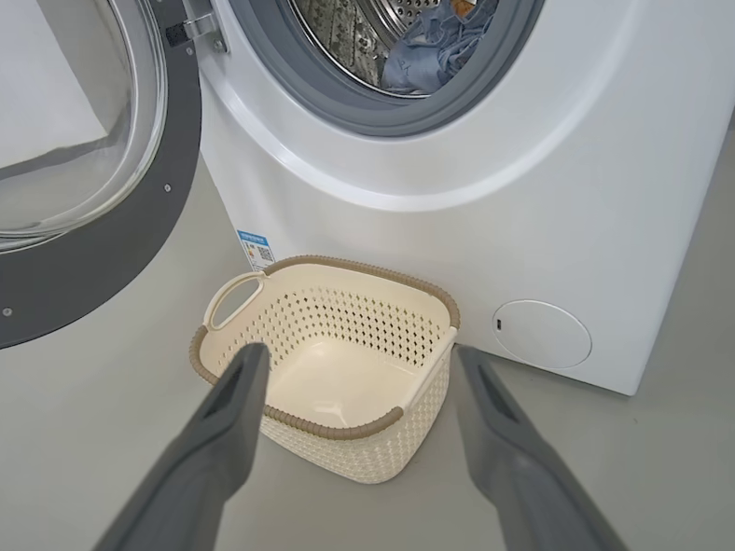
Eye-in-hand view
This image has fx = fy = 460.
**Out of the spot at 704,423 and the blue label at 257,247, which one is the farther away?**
blue label at 257,247

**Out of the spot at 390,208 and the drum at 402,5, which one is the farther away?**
drum at 402,5

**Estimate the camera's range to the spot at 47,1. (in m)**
0.367

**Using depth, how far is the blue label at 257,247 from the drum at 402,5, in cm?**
40.3

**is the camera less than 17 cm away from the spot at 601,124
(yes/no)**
No.

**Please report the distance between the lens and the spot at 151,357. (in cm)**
70.5

